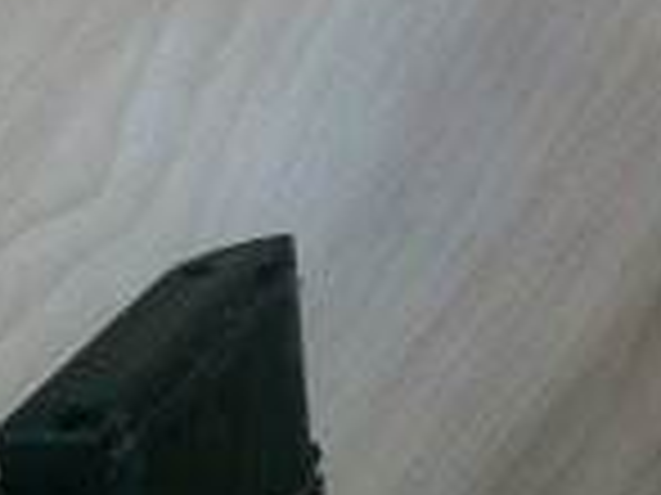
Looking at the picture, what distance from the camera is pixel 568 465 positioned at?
183 mm

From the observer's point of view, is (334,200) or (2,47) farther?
(2,47)

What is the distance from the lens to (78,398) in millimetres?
75

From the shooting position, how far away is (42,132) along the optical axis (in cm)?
22.7

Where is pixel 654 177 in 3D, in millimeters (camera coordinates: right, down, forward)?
(61, -13, 179)

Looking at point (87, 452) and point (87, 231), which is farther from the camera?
point (87, 231)

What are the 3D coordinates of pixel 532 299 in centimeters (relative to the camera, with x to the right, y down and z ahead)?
(3.9, 1.0, 18.7)

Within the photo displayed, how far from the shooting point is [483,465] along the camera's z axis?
18.9 centimetres

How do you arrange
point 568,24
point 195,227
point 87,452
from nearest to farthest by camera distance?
point 87,452
point 568,24
point 195,227

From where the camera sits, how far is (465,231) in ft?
0.630

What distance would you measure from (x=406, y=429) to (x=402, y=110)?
6.4 centimetres

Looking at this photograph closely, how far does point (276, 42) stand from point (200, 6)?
19mm

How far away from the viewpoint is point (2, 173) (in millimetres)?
231

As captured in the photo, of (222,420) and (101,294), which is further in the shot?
(101,294)

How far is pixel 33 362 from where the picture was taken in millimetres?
227

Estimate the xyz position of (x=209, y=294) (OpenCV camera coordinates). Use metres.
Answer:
(-0.010, 0.004, 0.092)

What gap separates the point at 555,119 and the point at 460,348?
0.159 ft

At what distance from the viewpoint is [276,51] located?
208mm

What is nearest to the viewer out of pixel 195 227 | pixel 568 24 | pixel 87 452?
pixel 87 452

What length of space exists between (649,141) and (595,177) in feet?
0.041

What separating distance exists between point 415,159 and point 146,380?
126mm

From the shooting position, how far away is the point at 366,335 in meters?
0.199

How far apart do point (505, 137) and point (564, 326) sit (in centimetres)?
3.9
